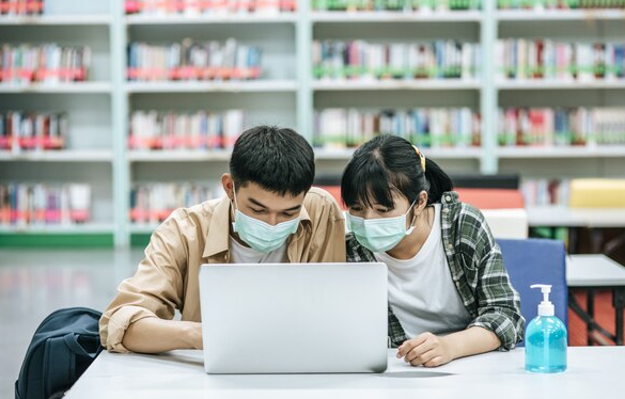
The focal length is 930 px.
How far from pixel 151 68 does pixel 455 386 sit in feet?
19.7

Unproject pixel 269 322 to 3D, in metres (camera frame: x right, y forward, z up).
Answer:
(-0.07, 1.52, -0.20)

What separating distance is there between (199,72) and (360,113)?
1.28 m

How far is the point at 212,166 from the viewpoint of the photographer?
24.9 feet

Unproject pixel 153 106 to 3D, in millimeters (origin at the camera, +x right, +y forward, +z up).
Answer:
(-1285, 7507, 754)

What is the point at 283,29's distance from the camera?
743 centimetres

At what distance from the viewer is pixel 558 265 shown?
7.17 ft

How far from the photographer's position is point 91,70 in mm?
7535

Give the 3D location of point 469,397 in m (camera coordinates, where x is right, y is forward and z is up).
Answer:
(0.24, 1.42, -0.30)

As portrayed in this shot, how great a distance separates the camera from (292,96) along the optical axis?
755 cm

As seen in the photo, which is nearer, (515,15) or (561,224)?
(561,224)

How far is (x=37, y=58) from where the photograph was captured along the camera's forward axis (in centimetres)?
723

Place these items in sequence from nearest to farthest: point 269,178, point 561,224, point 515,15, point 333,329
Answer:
point 333,329
point 269,178
point 561,224
point 515,15

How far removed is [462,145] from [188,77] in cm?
216

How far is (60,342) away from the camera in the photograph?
5.92 ft

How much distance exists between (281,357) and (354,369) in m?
0.13

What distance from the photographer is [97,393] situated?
146 centimetres

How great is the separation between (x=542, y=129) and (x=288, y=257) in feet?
17.6

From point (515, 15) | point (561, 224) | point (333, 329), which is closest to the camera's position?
point (333, 329)

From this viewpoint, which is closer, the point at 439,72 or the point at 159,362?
the point at 159,362

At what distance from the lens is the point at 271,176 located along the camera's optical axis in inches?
72.7

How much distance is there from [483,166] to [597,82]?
41.7 inches

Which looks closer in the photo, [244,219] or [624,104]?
[244,219]
